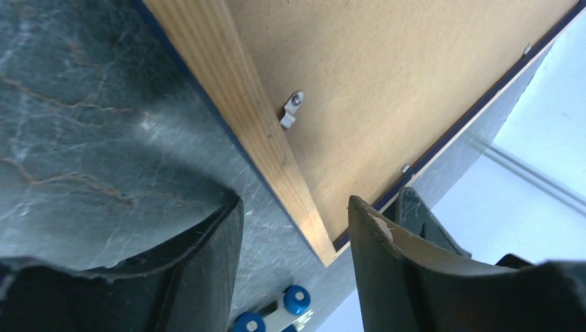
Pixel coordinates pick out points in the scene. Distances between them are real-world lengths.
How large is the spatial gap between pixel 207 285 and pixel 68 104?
0.061 meters

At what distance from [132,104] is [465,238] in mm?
814

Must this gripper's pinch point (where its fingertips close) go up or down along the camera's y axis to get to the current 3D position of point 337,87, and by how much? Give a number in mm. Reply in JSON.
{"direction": "up", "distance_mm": 54}

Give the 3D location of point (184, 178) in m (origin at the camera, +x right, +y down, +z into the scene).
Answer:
(-0.044, 0.004, 0.115)

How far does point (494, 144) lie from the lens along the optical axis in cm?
77.3

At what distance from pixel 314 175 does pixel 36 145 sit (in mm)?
123

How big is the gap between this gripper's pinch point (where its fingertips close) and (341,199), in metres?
0.083

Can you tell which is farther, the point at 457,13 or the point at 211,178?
the point at 457,13

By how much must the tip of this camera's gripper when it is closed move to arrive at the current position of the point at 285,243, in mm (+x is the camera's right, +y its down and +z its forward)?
(-7, 40, 79)

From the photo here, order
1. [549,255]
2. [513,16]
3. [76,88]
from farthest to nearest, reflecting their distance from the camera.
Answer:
[549,255]
[513,16]
[76,88]

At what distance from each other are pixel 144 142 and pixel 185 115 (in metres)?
0.015

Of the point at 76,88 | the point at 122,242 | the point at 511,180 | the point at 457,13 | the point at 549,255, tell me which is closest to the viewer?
the point at 76,88

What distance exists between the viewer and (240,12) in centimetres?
8.5

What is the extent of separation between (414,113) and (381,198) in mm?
102

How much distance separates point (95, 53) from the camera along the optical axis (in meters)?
0.071

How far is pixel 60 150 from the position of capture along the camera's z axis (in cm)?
7.9

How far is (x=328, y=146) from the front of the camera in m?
0.161

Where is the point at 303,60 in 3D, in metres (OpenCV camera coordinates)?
(0.002, -0.039, 0.108)

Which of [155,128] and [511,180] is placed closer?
[155,128]

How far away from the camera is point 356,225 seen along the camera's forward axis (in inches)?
4.81

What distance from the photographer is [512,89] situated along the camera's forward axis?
473mm

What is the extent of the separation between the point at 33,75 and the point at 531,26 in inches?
14.49

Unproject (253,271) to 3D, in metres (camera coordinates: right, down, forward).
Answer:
(-0.033, 0.077, 0.220)

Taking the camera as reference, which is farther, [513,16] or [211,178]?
[513,16]

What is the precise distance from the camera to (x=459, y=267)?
2.53 inches

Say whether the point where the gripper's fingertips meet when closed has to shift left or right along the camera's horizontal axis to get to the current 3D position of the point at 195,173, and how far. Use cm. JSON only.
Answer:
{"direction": "left", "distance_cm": 3.9}

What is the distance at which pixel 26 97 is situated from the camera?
0.220 ft
